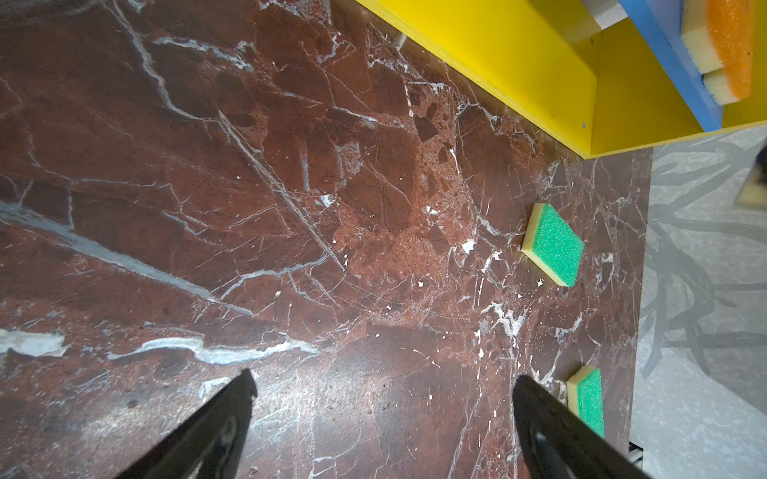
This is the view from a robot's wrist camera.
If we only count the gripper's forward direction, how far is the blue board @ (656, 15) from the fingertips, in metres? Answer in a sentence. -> The approach-axis offset between the TCP and the blue board @ (656, 15) is 0.190 m.
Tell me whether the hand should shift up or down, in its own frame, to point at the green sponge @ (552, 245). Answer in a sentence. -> For pointing at the green sponge @ (552, 245), the required vertical shift in the gripper's frame is down.
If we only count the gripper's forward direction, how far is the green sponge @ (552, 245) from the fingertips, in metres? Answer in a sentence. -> The approach-axis offset between the TCP and the green sponge @ (552, 245) is 0.257 m.
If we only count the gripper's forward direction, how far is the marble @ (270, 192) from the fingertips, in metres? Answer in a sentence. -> The approach-axis offset between the TCP and the marble @ (270, 192) is 0.130 m.
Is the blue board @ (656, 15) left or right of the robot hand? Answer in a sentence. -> With the gripper as reference, the blue board @ (656, 15) sits to the right.
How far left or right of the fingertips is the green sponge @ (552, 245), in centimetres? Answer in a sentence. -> The TCP must translate sideways to align with the green sponge @ (552, 245), by 23.2 cm right.
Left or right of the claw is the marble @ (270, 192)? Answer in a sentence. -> With respect to the fingers, the marble @ (270, 192) is located on the left.
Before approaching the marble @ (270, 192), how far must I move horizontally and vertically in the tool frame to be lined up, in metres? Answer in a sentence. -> The in-plane displacement from the gripper axis to the marble @ (270, 192) amounts to 0.082 m left and 0.027 m up.
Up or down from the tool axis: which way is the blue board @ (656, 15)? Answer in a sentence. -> For pointing at the blue board @ (656, 15), the required vertical shift in the gripper's frame is up.
